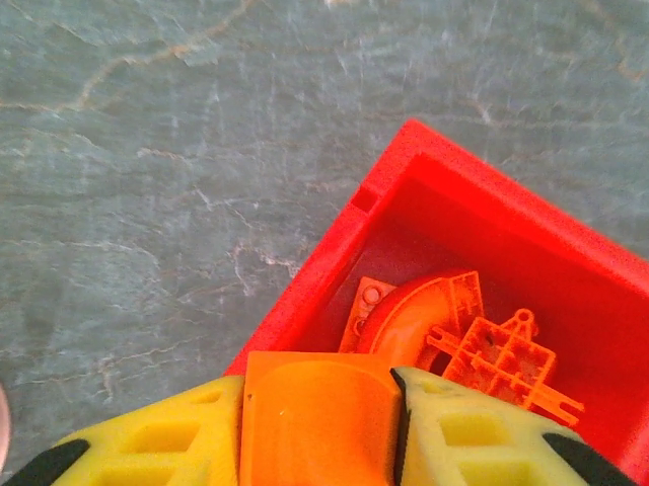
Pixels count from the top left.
Check: the orange brick at (319, 405) nearer than 6 centimetres to camera? Write 1 for yes and 0 for no.
Answer:
0
Check: the table at (152, 152) nearer than 40 centimetres to camera? Write 1 for yes and 0 for no.
Answer:
1
Check: the surface at (314, 409) nearer than 12 centimetres to camera? Write 1 for yes and 0 for no.
Answer:
1
Check: the surface at (513, 232) nearer than 6 centimetres to camera? Write 1 for yes and 0 for no.
Answer:
0
Check: the surface at (140, 453) nearer than 4 centimetres to camera? Write 1 for yes and 0 for no.
Answer:
0
